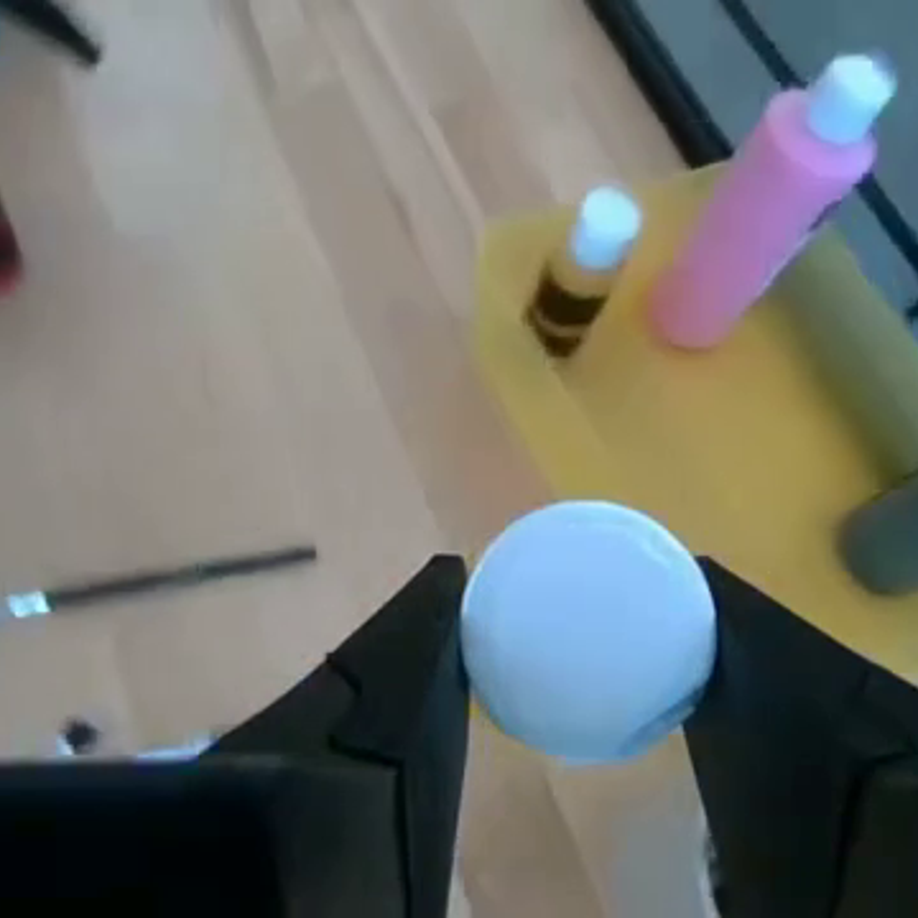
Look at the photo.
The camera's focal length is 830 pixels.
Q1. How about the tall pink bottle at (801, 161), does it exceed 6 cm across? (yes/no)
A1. no

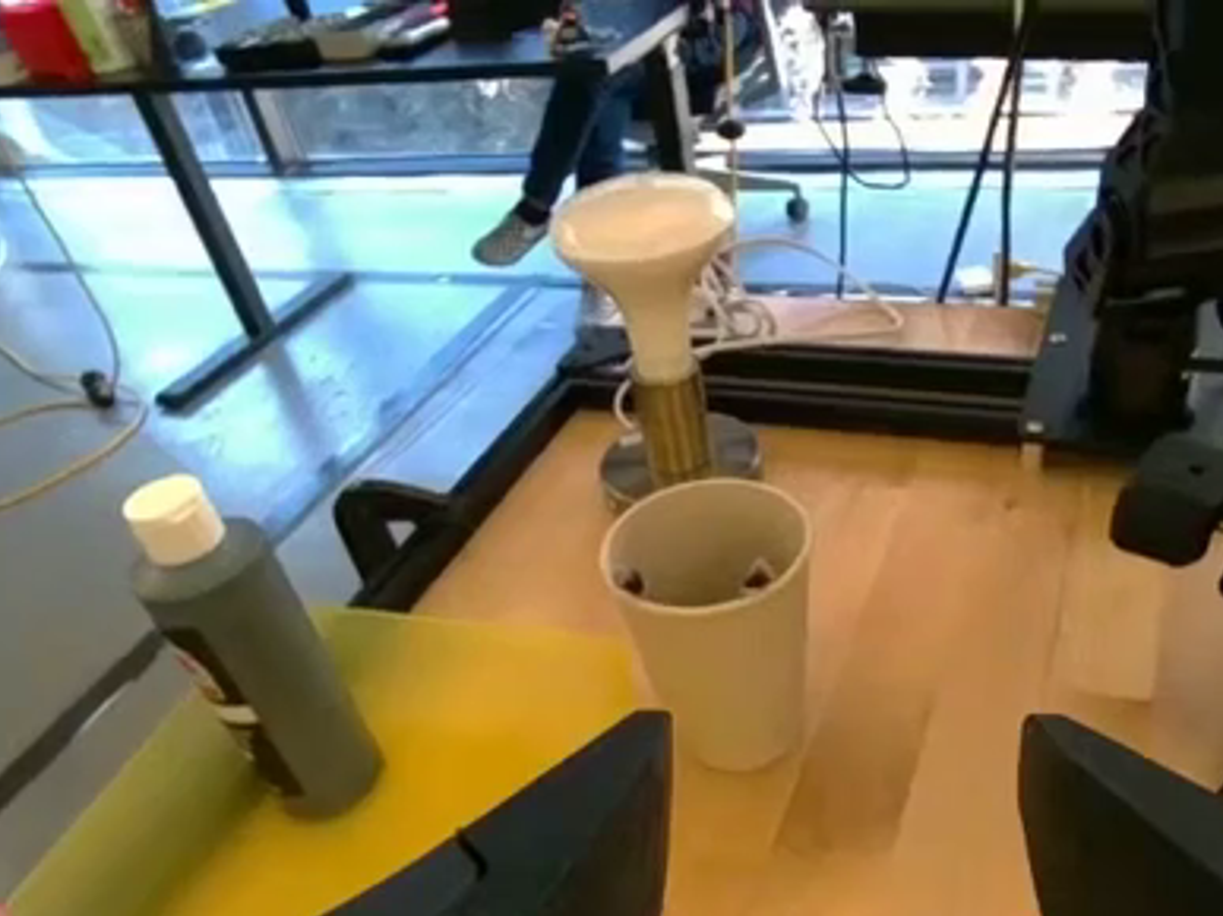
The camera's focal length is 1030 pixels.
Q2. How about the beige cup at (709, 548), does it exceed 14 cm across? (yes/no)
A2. no

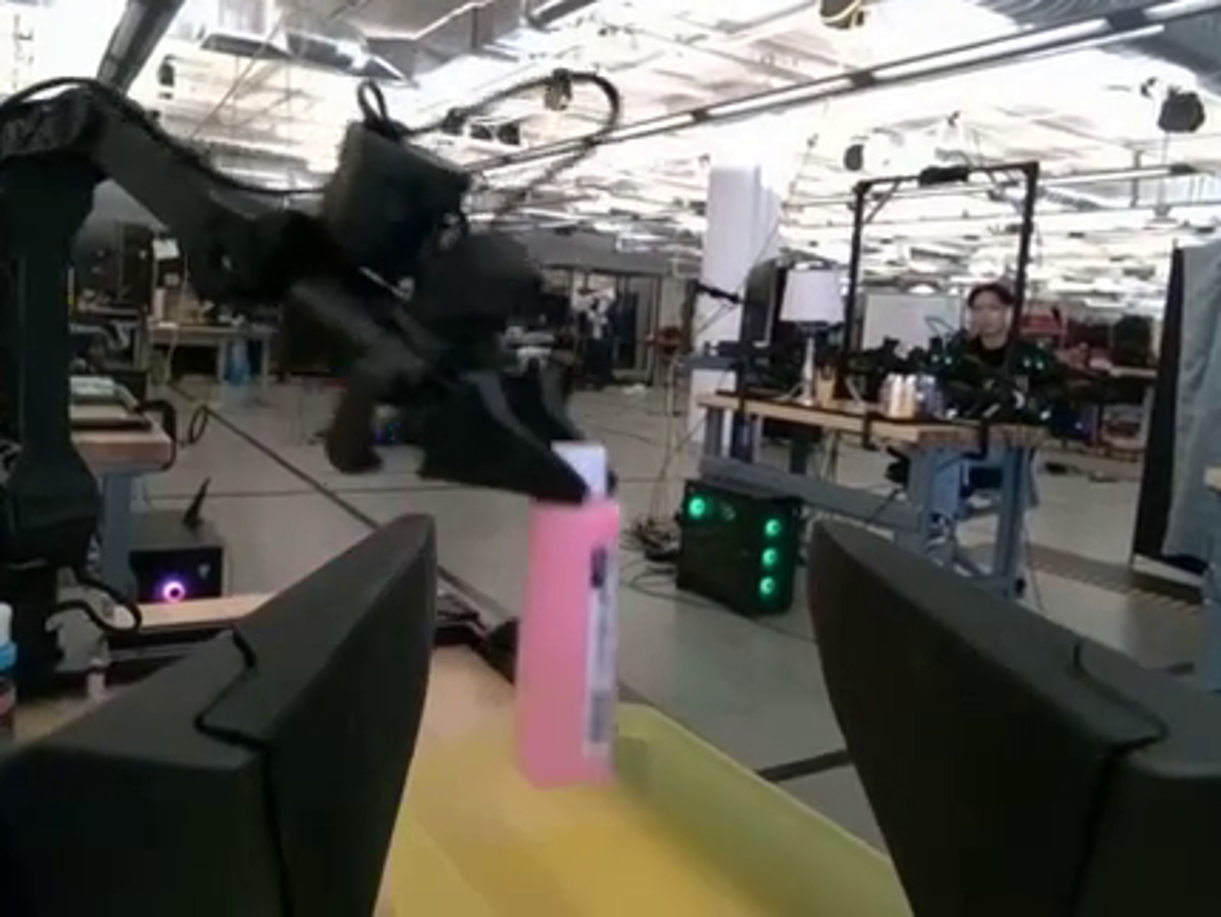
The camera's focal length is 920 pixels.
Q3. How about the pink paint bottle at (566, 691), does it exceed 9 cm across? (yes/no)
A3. no

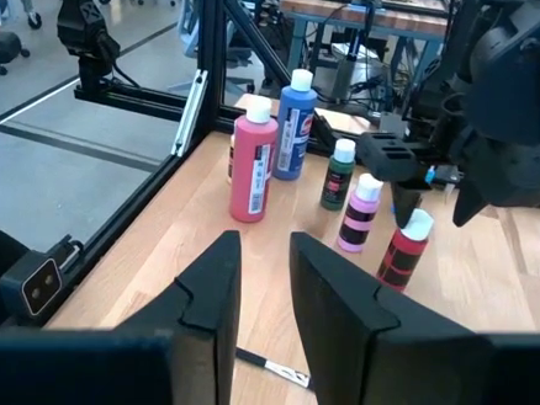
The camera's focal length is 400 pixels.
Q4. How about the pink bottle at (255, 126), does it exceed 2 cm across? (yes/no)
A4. yes

